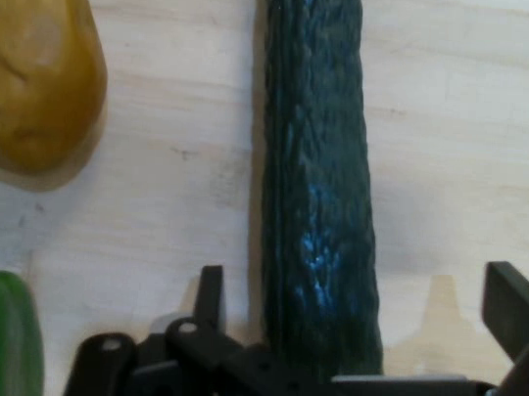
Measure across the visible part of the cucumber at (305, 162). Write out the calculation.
Real size: about 3.5 cm
Endpoints: (264, 165), (367, 160)
Size in the image = sqrt((367 - 264)^2 + (165 - 160)^2) = 103 px
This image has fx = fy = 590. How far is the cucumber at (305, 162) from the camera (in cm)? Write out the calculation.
Distance from the camera = focal length * real size / size in the image = 590 * 3.5 / 103 = 20.0 cm
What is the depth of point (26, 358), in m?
0.187
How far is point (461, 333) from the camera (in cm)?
21.9
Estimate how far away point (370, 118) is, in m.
0.231
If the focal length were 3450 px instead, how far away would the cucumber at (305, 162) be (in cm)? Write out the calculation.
Distance from the camera = focal length * real size / size in the image = 3450 * 3.5 / 103 = 117.2 cm
